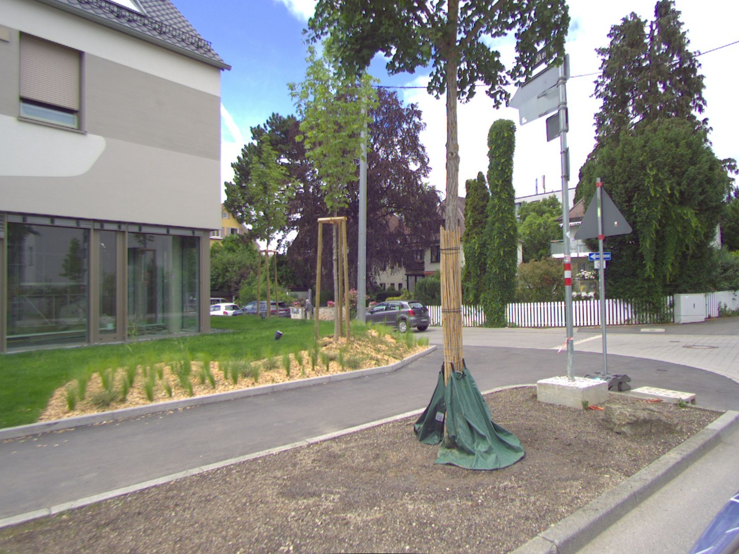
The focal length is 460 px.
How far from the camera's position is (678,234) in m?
17.0

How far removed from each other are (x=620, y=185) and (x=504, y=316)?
6994mm

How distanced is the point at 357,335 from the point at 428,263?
36.0 meters

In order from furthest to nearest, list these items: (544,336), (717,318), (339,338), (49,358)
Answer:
(717,318), (544,336), (339,338), (49,358)

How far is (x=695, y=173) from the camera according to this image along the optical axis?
16491mm

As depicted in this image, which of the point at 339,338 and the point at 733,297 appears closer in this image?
the point at 339,338

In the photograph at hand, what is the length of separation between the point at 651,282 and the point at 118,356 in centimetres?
1868

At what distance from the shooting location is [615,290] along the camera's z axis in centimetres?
1850

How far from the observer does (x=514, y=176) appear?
20715 mm

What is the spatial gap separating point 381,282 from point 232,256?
1754cm

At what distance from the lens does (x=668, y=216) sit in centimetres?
1701

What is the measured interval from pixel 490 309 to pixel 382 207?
21307mm

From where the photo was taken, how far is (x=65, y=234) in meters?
14.3

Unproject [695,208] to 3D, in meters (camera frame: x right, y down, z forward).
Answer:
(11.97, -2.41, 16.63)

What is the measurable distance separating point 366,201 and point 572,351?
8310 mm

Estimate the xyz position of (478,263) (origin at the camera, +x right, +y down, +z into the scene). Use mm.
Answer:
(5085, -581, 21240)

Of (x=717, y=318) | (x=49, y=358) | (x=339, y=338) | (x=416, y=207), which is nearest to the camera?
(x=49, y=358)

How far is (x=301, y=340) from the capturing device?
8.73m

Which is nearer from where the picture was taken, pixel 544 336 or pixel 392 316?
pixel 544 336

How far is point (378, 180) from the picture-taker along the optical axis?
34435 mm

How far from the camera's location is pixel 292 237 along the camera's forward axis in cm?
3977

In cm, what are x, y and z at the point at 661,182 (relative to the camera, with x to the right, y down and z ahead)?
(1061, -331, 1645)
